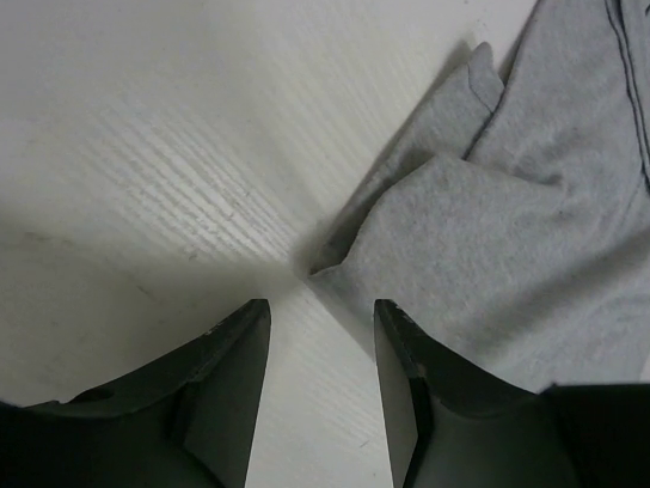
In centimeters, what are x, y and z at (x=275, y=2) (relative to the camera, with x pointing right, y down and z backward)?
(-1.5, -7.1, -13.9)

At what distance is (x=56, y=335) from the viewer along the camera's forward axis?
116 mm

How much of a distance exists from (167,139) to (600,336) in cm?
34.4

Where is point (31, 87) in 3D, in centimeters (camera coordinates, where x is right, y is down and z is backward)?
(-6.6, -3.5, -10.6)

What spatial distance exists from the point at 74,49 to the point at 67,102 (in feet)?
0.040

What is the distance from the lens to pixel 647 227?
36.4cm

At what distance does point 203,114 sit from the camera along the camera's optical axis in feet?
0.430

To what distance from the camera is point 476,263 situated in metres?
0.224

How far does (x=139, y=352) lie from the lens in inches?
5.13

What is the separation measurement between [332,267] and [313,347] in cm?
3.0

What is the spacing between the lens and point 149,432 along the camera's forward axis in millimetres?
64

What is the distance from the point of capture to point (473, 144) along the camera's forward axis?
8.25 inches

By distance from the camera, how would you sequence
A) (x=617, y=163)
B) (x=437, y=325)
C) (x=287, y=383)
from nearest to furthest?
(x=287, y=383)
(x=437, y=325)
(x=617, y=163)

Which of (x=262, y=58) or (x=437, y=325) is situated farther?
(x=437, y=325)

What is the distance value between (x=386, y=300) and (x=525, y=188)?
4.94 inches

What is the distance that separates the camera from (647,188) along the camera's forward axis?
13.90 inches

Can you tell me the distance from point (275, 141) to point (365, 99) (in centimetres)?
4.0

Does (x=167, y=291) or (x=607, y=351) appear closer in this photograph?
(x=167, y=291)

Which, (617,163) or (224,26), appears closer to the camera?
(224,26)

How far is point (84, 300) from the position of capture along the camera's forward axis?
11.9 cm

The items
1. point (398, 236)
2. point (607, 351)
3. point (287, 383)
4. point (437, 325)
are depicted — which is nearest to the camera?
point (287, 383)

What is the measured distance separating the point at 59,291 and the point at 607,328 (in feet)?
1.211

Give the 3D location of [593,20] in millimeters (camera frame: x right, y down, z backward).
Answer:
(150, -124, -259)
